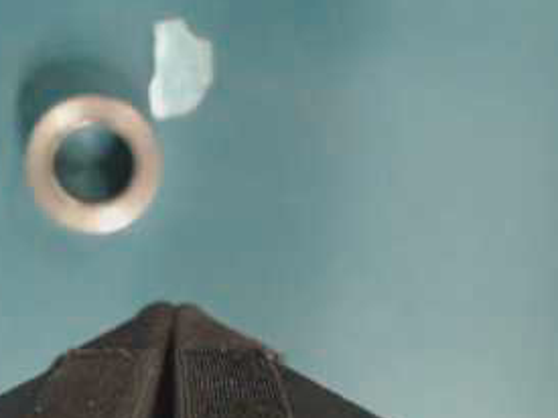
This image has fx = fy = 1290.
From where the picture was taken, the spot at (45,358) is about 24.9 centimetres away.
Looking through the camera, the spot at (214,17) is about 24.4 centimetres away.
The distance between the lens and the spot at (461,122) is 25.3 centimetres.
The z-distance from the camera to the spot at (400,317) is 25.7 centimetres.
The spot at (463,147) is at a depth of 25.3 centimetres.
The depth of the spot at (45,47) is 24.1 centimetres.
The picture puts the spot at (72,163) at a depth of 24.5 centimetres.
